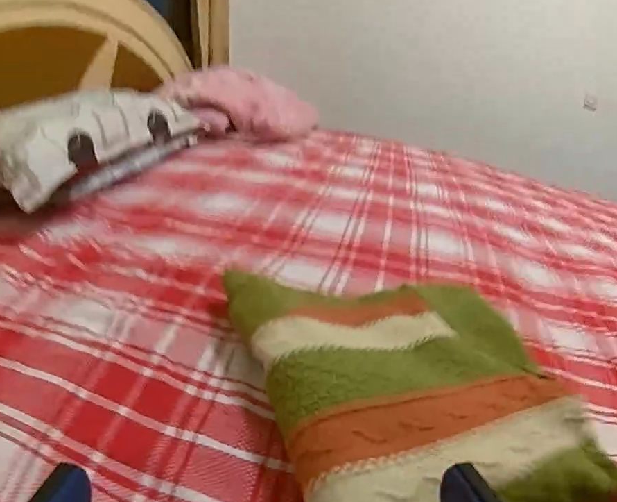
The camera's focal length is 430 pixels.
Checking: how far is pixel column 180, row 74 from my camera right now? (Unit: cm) 151.4 centimetres, roughly.
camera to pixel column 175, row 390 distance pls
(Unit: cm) Around 28.3 centimetres.
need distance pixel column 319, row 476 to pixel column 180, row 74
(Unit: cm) Approximately 162.7 centimetres.
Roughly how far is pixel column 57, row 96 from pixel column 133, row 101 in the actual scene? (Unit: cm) Estimated: 32.1 centimetres.
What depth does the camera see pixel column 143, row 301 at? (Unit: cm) I'd say 37.3 centimetres.
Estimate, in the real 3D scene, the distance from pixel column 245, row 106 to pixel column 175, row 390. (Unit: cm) ~98.9 centimetres
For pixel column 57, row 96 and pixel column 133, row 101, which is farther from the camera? Pixel column 57, row 96.
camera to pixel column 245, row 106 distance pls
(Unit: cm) That's 112.8 centimetres.
